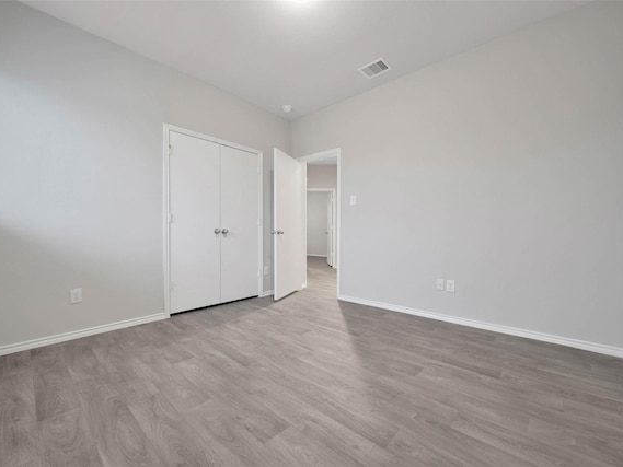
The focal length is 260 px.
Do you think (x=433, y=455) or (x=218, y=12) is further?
(x=218, y=12)

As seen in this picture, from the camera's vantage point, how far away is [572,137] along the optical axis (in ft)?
7.09

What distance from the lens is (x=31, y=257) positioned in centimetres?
196

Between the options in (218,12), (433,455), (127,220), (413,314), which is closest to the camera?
(433,455)

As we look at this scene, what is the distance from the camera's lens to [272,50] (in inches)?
99.8

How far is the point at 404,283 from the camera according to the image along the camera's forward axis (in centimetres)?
302

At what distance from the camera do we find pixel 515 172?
2395 mm

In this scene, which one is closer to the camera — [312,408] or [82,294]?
[312,408]

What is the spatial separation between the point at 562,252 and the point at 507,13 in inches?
77.0

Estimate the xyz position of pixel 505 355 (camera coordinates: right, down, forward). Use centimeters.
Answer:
(143, 91, 201)

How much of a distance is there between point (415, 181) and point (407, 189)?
0.40ft

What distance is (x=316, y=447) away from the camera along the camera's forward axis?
3.65 feet

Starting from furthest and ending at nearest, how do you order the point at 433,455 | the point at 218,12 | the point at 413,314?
the point at 413,314 → the point at 218,12 → the point at 433,455

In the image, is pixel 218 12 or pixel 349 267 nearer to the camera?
pixel 218 12

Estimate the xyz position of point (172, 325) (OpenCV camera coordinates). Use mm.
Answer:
(-1378, 907, 2533)

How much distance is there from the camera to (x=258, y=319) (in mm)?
2719

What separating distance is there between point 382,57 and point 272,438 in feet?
10.5

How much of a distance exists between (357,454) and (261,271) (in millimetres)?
2784

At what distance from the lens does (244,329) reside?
2438 millimetres

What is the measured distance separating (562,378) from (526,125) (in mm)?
1969

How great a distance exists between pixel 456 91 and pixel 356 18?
1.25 m

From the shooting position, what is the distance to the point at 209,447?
1.10 metres

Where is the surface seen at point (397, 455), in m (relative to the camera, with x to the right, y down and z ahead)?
(0.35, 0.91, 1.09)
